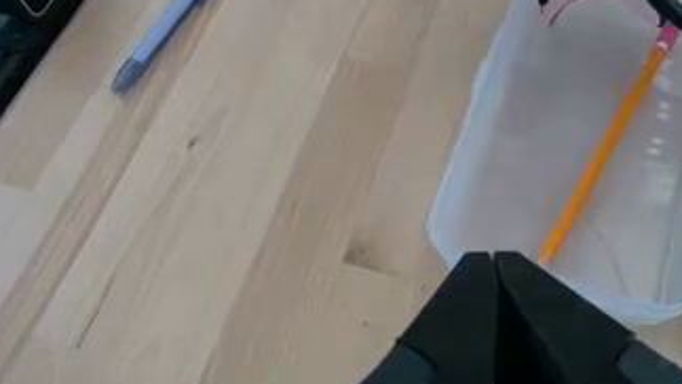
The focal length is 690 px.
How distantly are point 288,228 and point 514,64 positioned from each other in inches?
6.77

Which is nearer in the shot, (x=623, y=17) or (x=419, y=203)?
(x=419, y=203)

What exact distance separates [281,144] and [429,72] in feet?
0.333

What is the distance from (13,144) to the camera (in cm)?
44.0

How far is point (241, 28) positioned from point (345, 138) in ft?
0.372

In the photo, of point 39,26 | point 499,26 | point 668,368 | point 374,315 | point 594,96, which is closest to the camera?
point 668,368

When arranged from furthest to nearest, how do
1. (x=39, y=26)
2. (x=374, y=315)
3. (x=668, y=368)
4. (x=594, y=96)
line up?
(x=39, y=26)
(x=594, y=96)
(x=374, y=315)
(x=668, y=368)

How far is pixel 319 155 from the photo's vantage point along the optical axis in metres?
0.408

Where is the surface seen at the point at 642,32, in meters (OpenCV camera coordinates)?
(0.193, -0.102, 0.415)

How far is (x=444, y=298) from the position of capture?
0.086 metres

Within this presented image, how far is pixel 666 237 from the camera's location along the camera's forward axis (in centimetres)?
35.2

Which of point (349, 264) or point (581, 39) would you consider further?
point (581, 39)

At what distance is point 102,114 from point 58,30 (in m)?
0.086

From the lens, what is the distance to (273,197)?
0.399 m

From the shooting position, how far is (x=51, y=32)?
482 millimetres

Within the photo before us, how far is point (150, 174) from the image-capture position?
0.416 metres

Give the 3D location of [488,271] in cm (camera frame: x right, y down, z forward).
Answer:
(2.1, 1.1, 9.4)

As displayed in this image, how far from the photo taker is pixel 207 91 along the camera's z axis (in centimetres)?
44.0

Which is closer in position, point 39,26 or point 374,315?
point 374,315

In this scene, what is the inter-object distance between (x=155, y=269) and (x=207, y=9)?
7.29 inches

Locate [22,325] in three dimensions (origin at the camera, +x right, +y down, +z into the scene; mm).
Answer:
(-163, 69, 383)

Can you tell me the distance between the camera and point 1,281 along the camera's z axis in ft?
1.302
